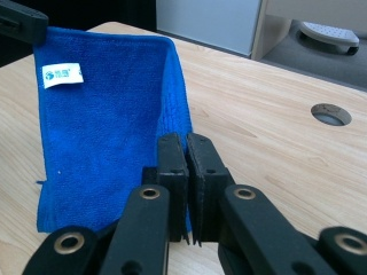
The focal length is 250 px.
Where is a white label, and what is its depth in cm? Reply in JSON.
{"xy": [62, 74], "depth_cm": 21.8}
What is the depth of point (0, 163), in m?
0.314
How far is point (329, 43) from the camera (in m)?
1.610
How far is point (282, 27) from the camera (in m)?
1.692
